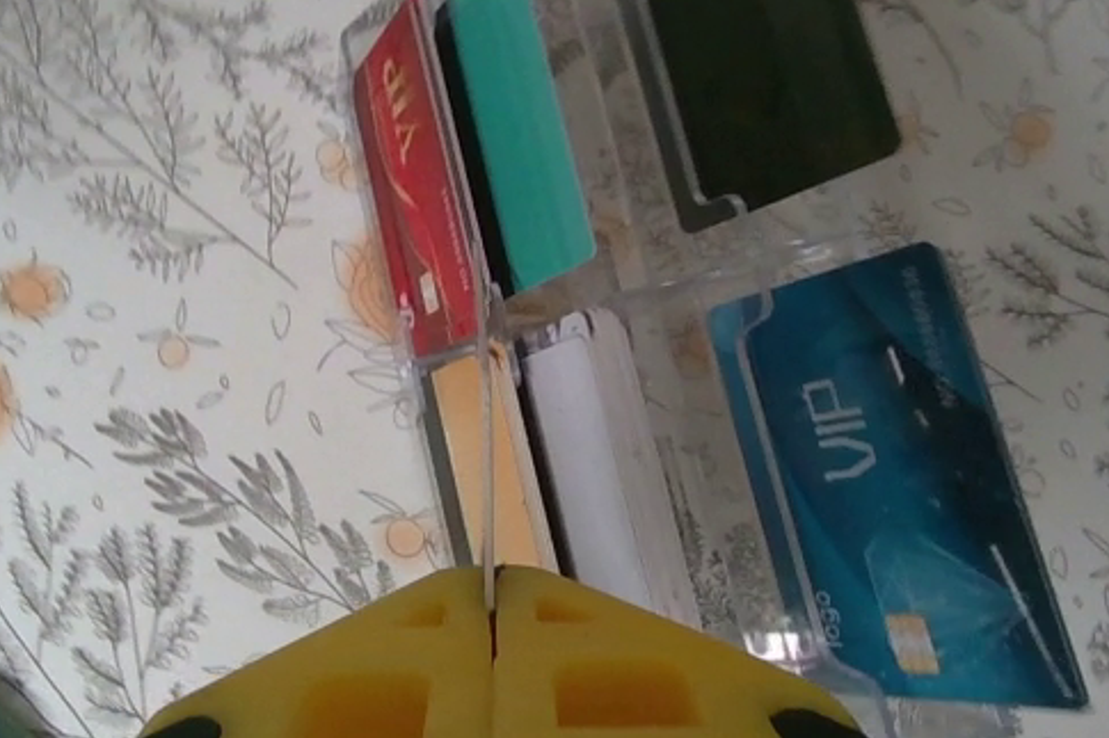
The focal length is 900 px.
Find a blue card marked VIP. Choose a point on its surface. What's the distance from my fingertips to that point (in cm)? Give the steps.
Where the fingertips would meet: at (491, 615), depth ≈ 9.3 cm
Blue card marked VIP: at (881, 448), depth ≈ 17.2 cm
Forward = object depth - fingertip depth = 17.2 - 9.3 = 7.9 cm
Right of the fingertips ≈ 7.6 cm
Down from the fingertips ≈ -0.2 cm
Total distance = √(forward² + right² + down²) = √(7.9² + 7.6² + (-0.2)²) = 11.0 cm
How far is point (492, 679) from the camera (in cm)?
6.8
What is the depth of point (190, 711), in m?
0.07
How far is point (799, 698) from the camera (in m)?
0.07
